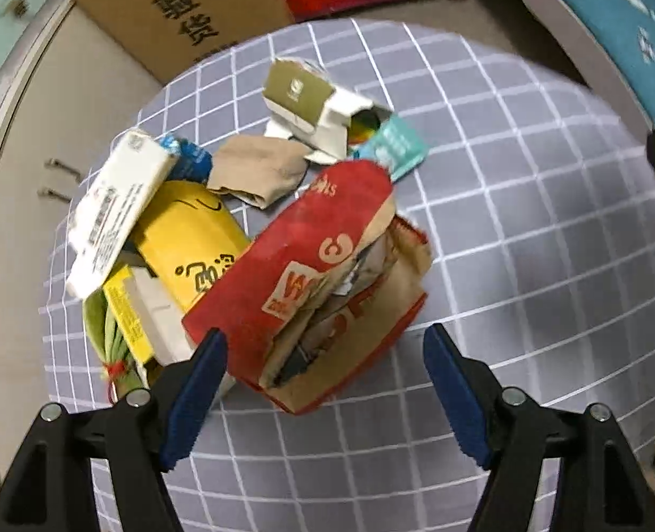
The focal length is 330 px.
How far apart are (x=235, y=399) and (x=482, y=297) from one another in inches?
6.58

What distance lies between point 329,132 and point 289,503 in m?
0.239

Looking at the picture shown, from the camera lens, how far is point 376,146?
17.6cm

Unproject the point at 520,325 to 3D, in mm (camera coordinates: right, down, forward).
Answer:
(110, 35, 163)

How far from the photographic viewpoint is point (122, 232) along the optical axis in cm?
15.8

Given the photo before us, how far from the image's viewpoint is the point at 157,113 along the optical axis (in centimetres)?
26.8

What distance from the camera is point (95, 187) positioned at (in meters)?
0.148

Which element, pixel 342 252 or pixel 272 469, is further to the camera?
pixel 272 469

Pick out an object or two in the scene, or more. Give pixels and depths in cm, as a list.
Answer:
- white box [119, 215]: 15.4 cm
- beige crumpled wrapper [258, 170]: 19.3 cm
- yellow box [191, 242]: 17.3 cm
- teal packet [394, 146]: 17.6 cm
- grey checked tablecloth [508, 221]: 17.4 cm
- torn red paper bag [316, 274]: 14.2 cm

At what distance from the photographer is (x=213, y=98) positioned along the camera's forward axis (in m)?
0.250

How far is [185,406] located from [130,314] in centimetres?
10.8

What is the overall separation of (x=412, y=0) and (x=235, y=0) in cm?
85.1

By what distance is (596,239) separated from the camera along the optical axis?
0.510 feet

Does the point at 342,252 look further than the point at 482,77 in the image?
No

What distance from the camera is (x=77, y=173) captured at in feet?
1.796

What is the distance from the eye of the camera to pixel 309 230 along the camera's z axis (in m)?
0.153

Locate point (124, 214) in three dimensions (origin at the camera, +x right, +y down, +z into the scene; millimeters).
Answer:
(-111, -27, 153)

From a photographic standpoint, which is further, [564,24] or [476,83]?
[564,24]
